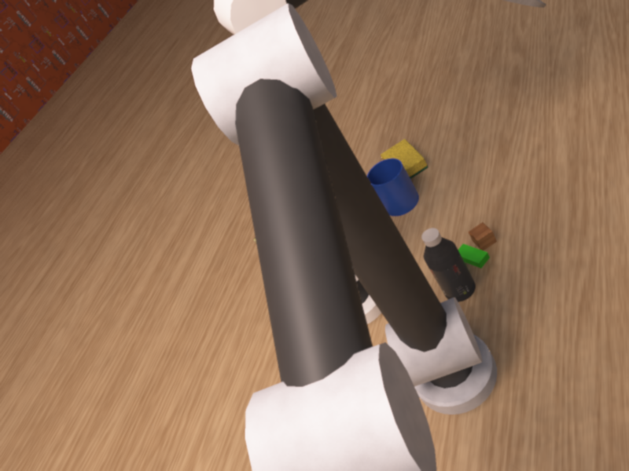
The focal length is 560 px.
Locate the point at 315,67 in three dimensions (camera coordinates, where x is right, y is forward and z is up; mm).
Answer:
(1, 541, 162)

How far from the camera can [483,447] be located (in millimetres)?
825

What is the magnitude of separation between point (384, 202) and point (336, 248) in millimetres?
776

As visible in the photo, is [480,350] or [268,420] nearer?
[268,420]

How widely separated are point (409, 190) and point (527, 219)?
0.257m

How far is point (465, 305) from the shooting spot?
39.53 inches

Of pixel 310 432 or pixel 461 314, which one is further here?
pixel 461 314

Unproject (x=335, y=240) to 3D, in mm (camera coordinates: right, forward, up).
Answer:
(18, 475, -4)

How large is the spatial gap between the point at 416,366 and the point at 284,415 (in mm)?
444

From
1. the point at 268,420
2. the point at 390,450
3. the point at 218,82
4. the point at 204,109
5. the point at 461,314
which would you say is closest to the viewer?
the point at 390,450

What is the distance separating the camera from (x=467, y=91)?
1.431 metres

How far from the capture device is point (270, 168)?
0.498m

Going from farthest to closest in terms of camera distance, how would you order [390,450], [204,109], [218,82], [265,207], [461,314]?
[204,109] > [461,314] > [218,82] > [265,207] > [390,450]

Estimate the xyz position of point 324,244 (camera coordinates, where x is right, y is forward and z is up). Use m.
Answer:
(0.008, 0.467, -0.007)

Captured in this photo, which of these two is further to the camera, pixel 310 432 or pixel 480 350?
pixel 480 350

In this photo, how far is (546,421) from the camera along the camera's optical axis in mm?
806

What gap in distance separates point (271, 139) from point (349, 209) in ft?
0.562

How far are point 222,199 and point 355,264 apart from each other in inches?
40.30

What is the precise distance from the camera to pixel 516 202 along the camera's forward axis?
110.6 cm

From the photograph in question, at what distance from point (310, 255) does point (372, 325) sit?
2.128 feet

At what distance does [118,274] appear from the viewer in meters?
1.682

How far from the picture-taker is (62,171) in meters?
2.541

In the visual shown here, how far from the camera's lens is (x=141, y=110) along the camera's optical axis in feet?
8.431
